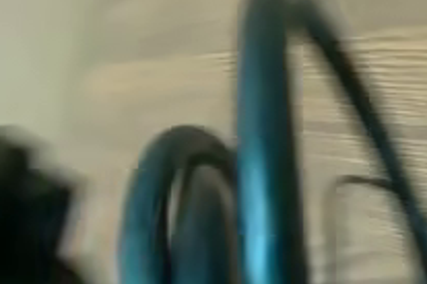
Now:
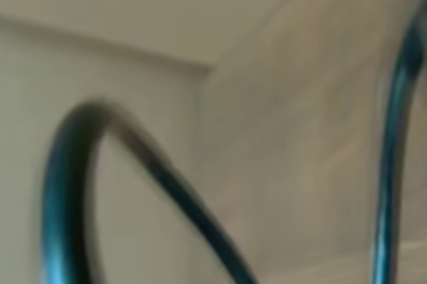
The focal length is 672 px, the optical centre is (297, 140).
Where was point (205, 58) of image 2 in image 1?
out of view
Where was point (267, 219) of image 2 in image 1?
out of view
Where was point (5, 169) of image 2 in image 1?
out of view
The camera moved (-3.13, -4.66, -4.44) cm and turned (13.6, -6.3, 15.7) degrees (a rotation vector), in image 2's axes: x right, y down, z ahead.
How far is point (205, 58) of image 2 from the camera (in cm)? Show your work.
Match in image 1: out of view, so can't triangulate
Depth by eye ≈ 110.6 cm
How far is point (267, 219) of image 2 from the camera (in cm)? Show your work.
Match in image 1: out of view, so can't triangulate
Depth by eye ≈ 88.0 cm
